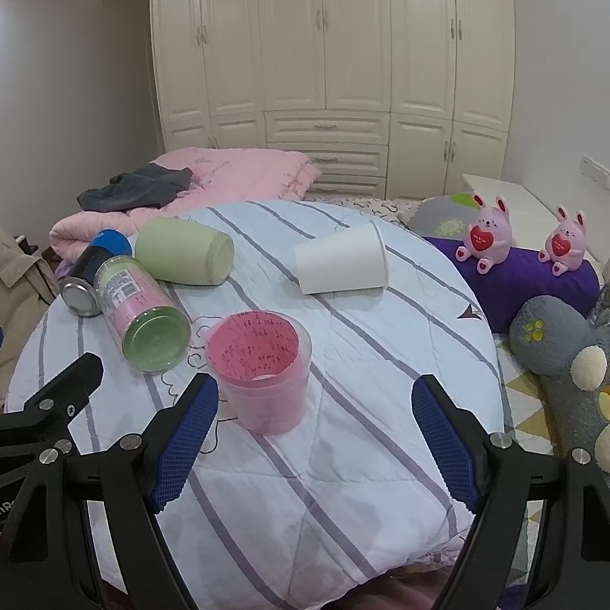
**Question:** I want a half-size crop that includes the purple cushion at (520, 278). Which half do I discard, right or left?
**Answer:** Left.

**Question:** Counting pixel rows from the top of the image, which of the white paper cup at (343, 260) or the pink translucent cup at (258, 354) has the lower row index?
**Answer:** The white paper cup.

